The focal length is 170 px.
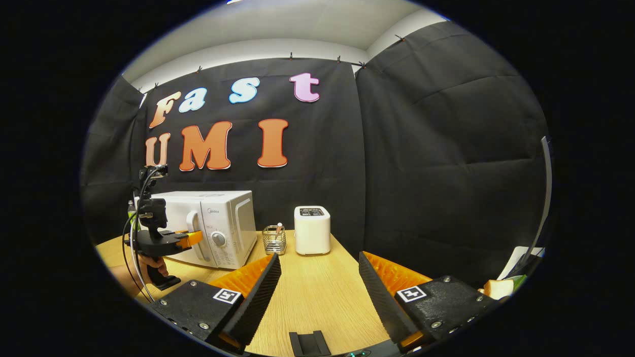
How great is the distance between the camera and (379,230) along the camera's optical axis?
0.80 m

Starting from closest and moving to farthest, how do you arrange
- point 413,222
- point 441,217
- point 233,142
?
point 441,217 < point 413,222 < point 233,142

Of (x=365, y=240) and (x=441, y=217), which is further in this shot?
(x=365, y=240)

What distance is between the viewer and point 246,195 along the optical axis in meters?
0.56

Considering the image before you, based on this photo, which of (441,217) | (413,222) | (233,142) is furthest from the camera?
(233,142)

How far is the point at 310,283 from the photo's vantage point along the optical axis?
0.33 metres

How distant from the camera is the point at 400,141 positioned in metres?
0.72

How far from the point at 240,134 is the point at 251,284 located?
87.5 cm

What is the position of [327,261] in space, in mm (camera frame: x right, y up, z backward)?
(30, -298, -450)

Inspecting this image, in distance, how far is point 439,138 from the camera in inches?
20.11

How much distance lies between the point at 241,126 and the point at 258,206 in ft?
1.68

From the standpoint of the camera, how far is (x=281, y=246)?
52.2 cm

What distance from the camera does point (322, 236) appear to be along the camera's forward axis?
496 millimetres

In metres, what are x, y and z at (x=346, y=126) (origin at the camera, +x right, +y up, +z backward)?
(0.178, 0.362, -0.923)

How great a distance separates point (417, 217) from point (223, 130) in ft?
3.62

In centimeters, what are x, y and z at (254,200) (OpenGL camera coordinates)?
(-33.6, -12.9, -81.0)

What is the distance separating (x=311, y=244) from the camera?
494 mm

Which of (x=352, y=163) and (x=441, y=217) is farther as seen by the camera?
(x=352, y=163)

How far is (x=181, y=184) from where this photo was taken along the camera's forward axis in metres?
0.71

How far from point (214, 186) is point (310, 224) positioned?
0.62 metres

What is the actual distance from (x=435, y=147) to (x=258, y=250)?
85.5 cm

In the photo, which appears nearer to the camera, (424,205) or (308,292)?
(308,292)

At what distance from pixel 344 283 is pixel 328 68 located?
134.9cm
